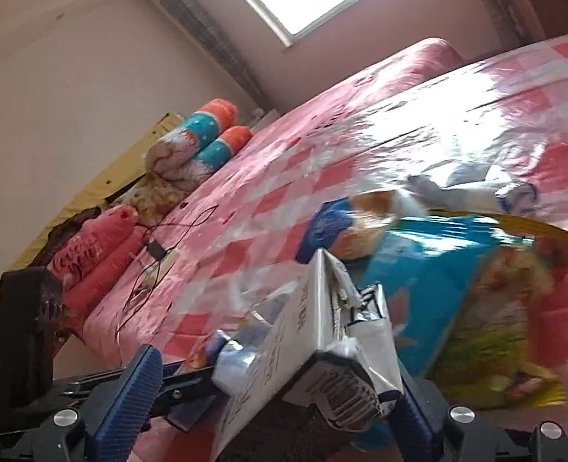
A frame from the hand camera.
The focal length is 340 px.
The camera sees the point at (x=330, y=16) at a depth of 7.7 feet.
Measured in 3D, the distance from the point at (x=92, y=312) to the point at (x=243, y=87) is 8.2 feet.
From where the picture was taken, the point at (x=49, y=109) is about 6.7 feet away.
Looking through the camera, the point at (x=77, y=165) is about 7.0 feet away.
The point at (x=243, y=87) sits 10.1 feet from the camera.
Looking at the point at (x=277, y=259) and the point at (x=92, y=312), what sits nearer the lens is the point at (x=277, y=259).
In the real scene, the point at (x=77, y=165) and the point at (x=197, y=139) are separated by 3.3 feet, point to point.
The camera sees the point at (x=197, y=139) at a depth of 6.8 feet.
